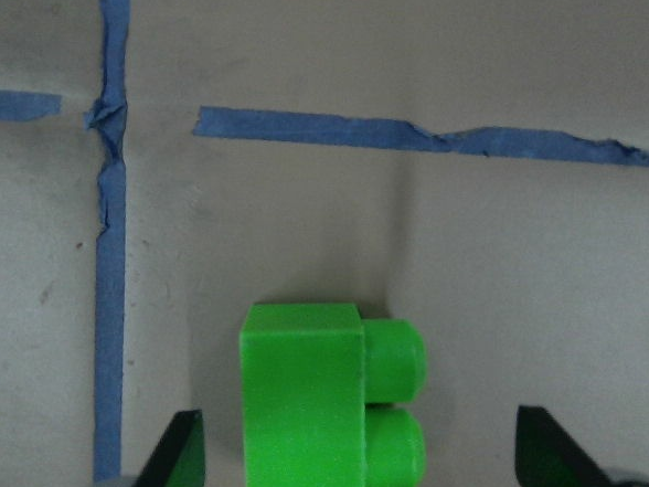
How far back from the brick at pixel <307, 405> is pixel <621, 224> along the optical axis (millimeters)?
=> approximately 28 millimetres
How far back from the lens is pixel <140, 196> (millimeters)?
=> approximately 179 millimetres
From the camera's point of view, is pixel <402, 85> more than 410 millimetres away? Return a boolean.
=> false
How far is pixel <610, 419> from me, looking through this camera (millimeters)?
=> approximately 198 millimetres
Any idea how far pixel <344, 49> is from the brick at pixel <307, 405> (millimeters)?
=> approximately 118 millimetres
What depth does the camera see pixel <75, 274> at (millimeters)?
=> approximately 183 millimetres
